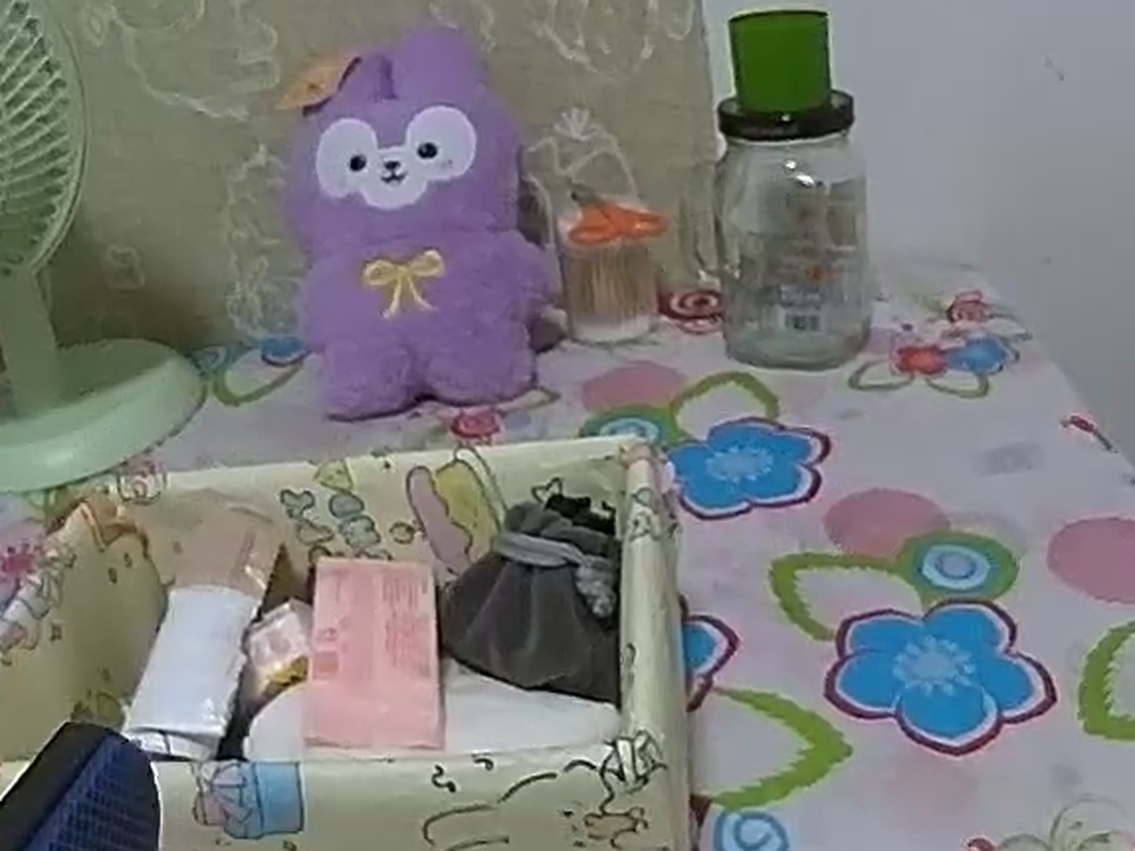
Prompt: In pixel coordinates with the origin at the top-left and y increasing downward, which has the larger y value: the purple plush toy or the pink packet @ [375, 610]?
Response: The pink packet

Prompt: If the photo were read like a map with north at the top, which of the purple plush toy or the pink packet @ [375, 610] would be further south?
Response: The pink packet

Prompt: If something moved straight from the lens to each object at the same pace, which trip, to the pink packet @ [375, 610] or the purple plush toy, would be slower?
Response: The purple plush toy

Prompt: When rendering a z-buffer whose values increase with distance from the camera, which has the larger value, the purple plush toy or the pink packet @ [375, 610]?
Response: The purple plush toy

